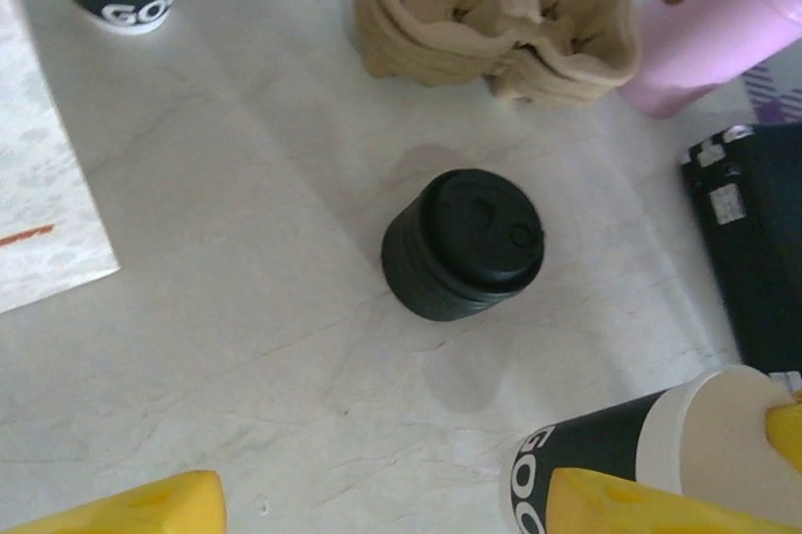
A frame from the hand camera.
[INFO] required lateral move for the cup at pixel (126,3): left
[INFO] Wrist camera up/down from the tool axis toward the cup at pixel (126,3): up
[INFO] forward gap from the jaw tips along the tool axis to the cup at pixel (126,3): 29 centimetres
